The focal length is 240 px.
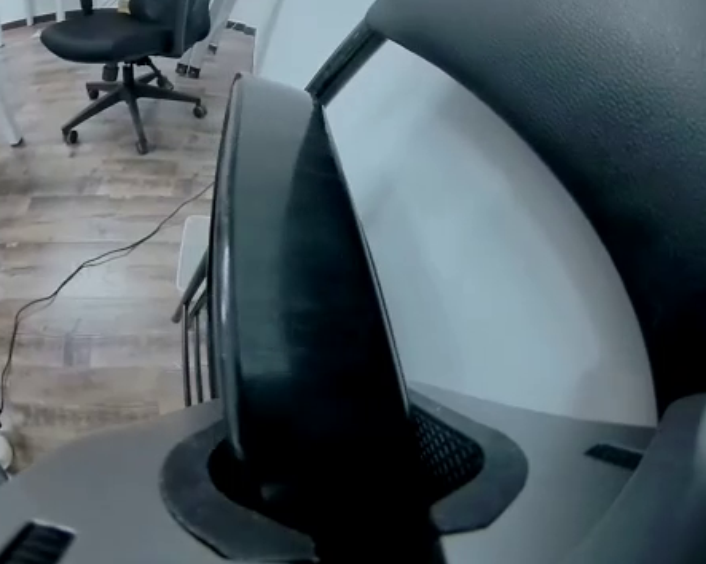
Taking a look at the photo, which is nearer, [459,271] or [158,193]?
[459,271]

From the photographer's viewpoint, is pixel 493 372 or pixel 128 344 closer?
pixel 493 372

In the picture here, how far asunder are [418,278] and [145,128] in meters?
1.332

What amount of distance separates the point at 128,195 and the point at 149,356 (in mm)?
596

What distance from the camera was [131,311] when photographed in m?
0.576

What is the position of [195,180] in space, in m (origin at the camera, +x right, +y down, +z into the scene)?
(-0.632, -0.402, 0.807)

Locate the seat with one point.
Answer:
(297, 309)

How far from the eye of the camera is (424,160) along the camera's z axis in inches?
6.09

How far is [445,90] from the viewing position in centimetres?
13.4

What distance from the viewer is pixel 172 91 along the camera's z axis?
2.419ft

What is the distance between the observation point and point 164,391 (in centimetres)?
55.2

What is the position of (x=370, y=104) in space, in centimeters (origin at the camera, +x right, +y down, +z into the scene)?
(1.9, -17.6, 20.4)

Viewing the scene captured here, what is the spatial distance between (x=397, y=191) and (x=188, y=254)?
2.315 ft

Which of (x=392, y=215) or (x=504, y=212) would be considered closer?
(x=504, y=212)

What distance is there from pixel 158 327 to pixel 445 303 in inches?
31.51

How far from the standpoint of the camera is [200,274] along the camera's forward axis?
359 mm

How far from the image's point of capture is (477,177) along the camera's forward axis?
0.124 meters

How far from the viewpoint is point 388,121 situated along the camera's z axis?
0.185 meters
